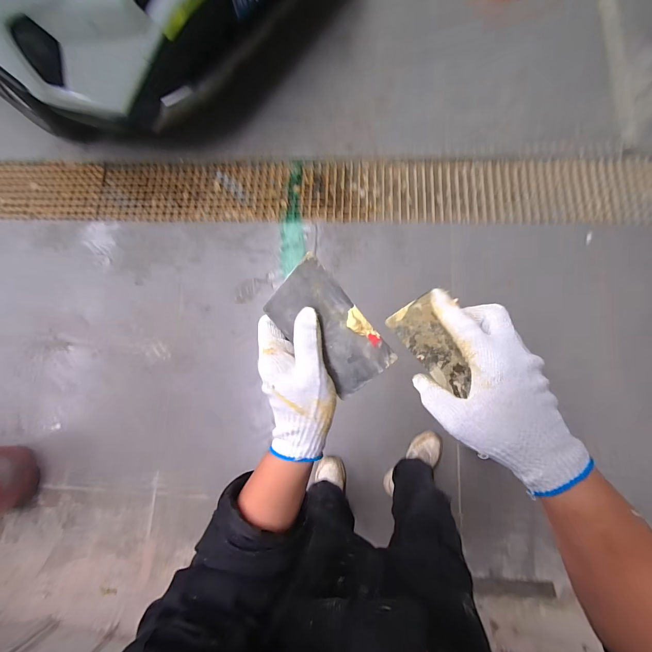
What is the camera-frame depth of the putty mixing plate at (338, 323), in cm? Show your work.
Opposite edges: (288, 275), (375, 377)
True size across the line of sight ≈ 13.5 cm
Size in pixels = √((375 − 288)² + (377 − 275)²) = 134 px
Focal length ≈ 330 px
Distance from the camera = focal length × true size ÷ size in pixels = 330 × 13.5 ÷ 134 = 33.2 cm
